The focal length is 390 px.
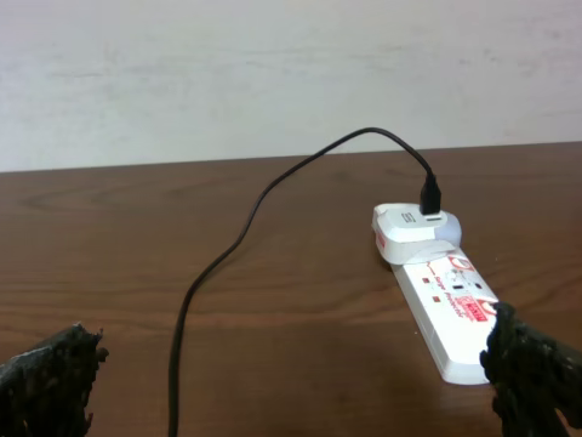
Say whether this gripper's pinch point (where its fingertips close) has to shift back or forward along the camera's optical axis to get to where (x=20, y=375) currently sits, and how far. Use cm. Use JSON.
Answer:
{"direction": "back", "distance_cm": 2.5}

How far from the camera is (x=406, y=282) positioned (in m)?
0.342

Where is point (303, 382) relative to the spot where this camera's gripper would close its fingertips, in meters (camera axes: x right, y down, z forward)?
(0.012, 0.081, 0.182)

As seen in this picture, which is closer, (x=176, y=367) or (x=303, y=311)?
(x=176, y=367)

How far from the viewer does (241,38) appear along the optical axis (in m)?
0.537

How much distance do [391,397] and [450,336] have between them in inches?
2.37

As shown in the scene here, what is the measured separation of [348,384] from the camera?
27.5 centimetres

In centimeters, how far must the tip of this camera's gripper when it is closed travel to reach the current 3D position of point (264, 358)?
21.4

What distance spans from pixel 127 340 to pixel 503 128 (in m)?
0.613

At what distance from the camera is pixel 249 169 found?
58.8cm

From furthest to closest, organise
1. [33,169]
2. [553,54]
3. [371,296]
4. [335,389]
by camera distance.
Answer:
[33,169] → [553,54] → [371,296] → [335,389]

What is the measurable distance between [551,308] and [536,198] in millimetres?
197

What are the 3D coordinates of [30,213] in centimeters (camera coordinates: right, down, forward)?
(-34.0, -0.7, 50.2)

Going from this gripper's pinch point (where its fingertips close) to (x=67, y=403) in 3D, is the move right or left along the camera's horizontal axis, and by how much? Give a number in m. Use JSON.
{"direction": "left", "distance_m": 0.044}

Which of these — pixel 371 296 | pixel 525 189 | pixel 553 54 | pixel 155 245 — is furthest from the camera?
pixel 553 54

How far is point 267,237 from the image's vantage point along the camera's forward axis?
0.433 metres

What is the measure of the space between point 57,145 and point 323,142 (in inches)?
16.14

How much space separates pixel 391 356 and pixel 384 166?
338mm

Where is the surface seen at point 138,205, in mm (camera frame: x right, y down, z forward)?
(-198, -16, 506)

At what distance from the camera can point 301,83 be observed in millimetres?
573

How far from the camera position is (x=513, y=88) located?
1.953ft

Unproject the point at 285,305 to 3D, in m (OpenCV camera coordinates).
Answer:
(-0.005, 0.076, 0.344)

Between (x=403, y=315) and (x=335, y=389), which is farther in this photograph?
(x=403, y=315)

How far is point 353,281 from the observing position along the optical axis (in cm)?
36.7

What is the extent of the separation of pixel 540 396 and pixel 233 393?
0.227 metres

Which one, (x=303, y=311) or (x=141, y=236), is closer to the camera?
(x=303, y=311)

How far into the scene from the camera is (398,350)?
298mm
